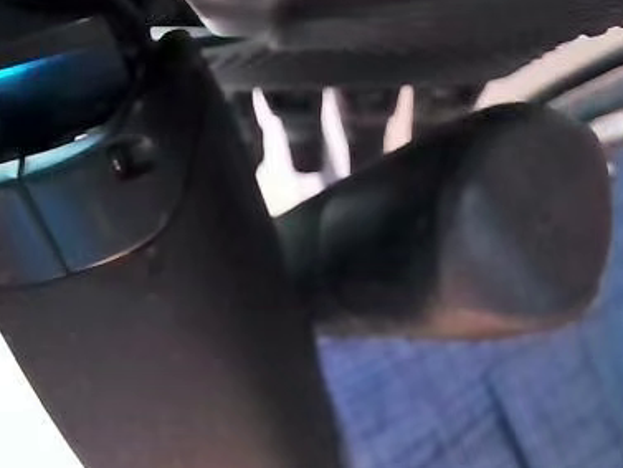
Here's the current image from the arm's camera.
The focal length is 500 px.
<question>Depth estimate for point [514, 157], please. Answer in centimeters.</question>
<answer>Its depth is about 7.5 centimeters.</answer>
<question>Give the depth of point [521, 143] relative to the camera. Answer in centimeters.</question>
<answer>The depth is 7.5 centimeters.</answer>
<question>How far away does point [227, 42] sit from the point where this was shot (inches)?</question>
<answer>I'd estimate 3.0 inches.</answer>
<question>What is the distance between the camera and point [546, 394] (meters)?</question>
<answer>Somewhere near 0.286 meters.</answer>
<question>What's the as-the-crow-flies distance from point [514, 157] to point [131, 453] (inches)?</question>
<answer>~2.8 inches</answer>
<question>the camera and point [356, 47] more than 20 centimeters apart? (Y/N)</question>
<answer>N</answer>
